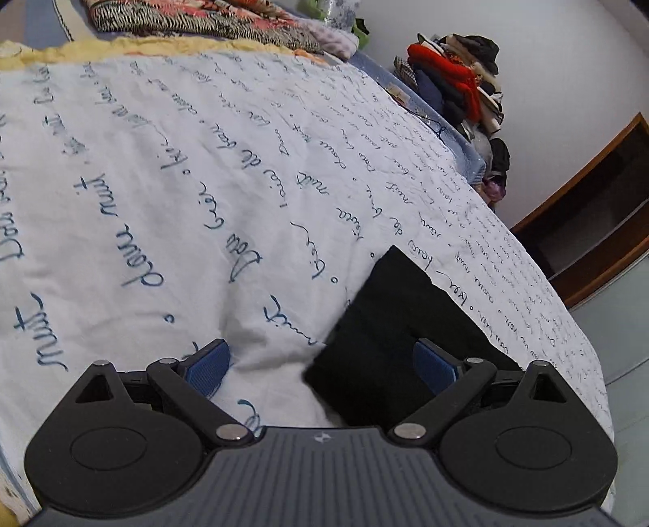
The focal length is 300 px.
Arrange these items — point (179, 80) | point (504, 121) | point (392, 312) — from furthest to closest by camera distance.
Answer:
point (504, 121) > point (179, 80) > point (392, 312)

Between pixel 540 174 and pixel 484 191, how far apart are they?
695 millimetres

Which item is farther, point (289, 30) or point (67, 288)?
point (289, 30)

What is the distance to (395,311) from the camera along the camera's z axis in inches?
9.15

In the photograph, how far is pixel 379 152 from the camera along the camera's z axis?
16.79 inches

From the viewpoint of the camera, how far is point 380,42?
2.273 m

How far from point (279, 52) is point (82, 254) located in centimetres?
67.2

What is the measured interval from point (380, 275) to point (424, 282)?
5.5 centimetres

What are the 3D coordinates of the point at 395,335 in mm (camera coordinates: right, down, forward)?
(52, 47, 211)

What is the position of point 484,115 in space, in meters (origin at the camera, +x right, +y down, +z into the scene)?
(1.273, -1.222, 1.933)

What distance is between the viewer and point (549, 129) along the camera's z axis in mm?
1966

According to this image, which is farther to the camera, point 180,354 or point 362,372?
point 362,372

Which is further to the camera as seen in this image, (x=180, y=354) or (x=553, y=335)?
(x=553, y=335)

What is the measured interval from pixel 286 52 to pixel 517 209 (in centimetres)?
275.8

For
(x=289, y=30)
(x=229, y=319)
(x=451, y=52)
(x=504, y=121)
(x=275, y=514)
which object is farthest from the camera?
(x=504, y=121)

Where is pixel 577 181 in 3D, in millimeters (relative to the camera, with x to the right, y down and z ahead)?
(2404, -841, 2021)

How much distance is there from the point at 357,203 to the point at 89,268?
248 millimetres

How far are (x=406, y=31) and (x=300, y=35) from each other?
2039 millimetres

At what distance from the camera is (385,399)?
0.170m

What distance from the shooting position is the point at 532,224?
2.633m

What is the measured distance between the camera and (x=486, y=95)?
178.3 centimetres

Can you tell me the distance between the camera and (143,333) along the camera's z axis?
0.404ft

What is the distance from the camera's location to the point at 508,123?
7.034 ft
